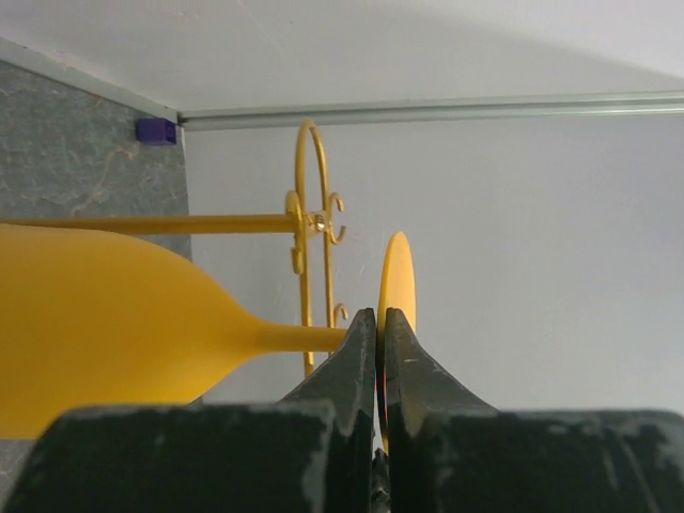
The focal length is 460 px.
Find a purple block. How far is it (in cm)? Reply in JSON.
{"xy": [157, 130], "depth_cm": 63.6}
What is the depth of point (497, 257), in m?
0.81
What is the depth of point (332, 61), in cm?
53.4
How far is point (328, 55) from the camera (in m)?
0.51
